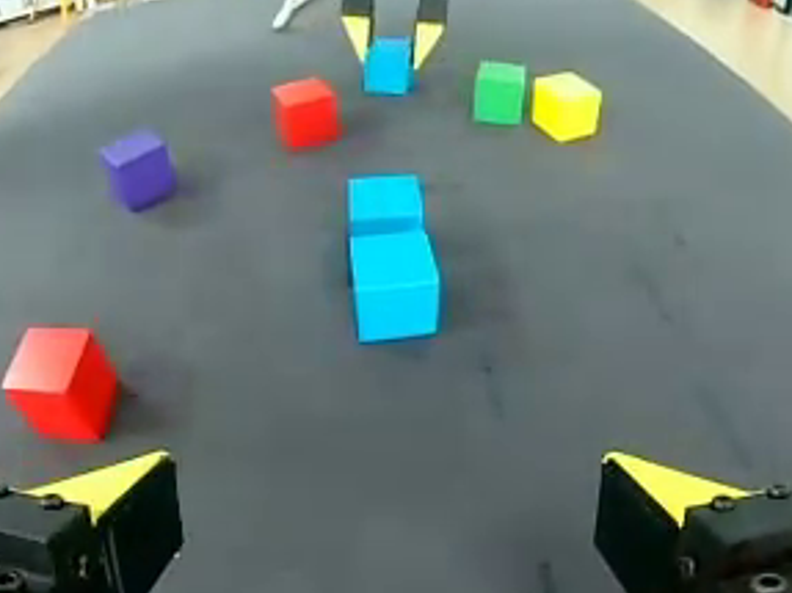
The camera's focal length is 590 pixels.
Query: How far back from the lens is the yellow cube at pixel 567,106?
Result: 32.9 centimetres from the camera.
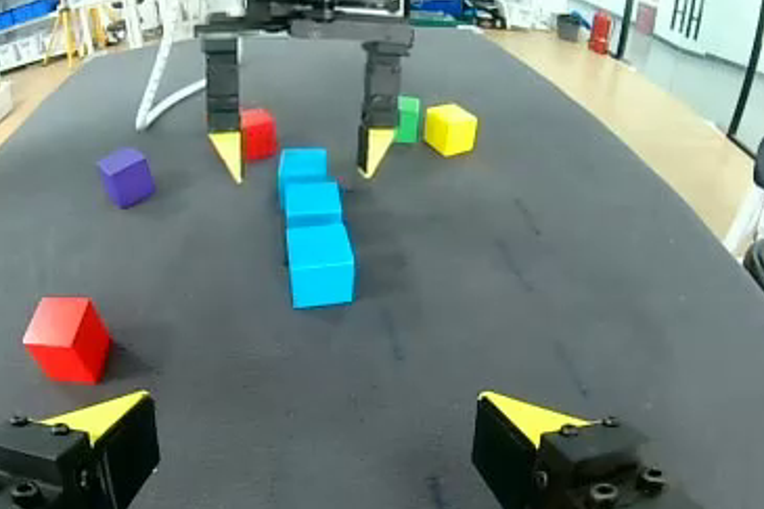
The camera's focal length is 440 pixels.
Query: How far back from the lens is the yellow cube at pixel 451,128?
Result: 32.9 centimetres from the camera.
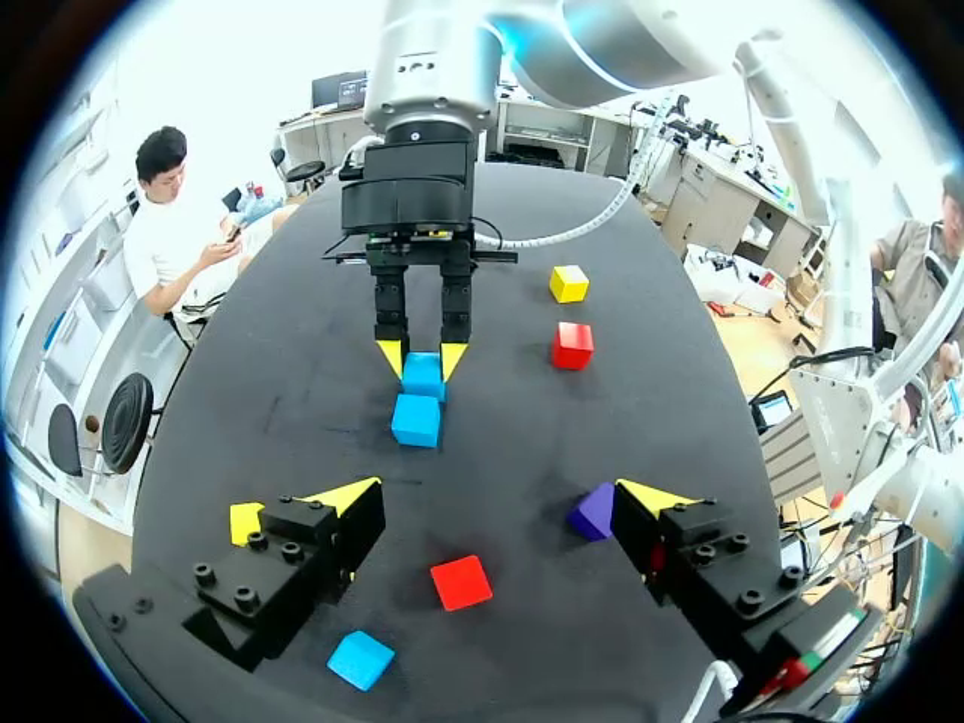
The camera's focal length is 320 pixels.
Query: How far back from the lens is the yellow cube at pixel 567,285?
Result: 32.0 centimetres from the camera.
